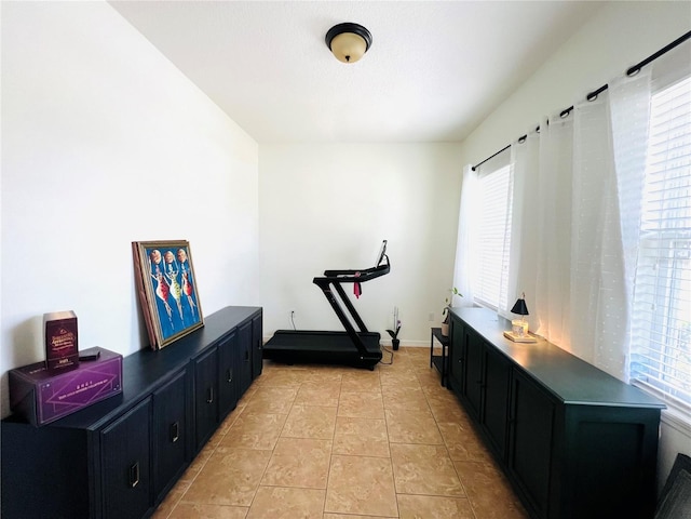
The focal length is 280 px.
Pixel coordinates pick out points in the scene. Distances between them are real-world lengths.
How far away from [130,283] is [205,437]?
121 cm

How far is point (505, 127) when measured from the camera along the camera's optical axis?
270 cm

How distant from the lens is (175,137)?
2258mm

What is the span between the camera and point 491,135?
9.85 feet

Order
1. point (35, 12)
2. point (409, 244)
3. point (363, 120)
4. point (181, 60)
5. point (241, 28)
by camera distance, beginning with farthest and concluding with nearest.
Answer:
point (409, 244) → point (363, 120) → point (181, 60) → point (241, 28) → point (35, 12)

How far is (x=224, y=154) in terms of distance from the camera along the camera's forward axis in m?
3.08

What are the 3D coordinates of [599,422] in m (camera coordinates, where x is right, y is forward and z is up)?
(1.12, 1.21, -0.71)

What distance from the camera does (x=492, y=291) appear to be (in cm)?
299

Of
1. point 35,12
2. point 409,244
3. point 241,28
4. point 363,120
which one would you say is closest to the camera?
point 35,12

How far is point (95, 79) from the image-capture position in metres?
1.57

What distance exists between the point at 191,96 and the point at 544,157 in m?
2.93

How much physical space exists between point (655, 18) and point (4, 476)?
3.45m

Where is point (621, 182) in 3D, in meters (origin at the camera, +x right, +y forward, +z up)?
(1.38, 1.38, 0.38)

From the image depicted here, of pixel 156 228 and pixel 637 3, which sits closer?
pixel 637 3

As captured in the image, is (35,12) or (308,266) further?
(308,266)

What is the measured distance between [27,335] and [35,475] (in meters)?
0.58

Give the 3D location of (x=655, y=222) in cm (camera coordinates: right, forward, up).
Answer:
(146, 130, 18)

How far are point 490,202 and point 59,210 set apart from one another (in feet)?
11.7

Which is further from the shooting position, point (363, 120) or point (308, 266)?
point (308, 266)

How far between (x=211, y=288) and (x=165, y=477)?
1640 millimetres

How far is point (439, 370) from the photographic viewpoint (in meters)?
3.05

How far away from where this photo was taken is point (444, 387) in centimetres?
295

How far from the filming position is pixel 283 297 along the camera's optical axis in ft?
13.6
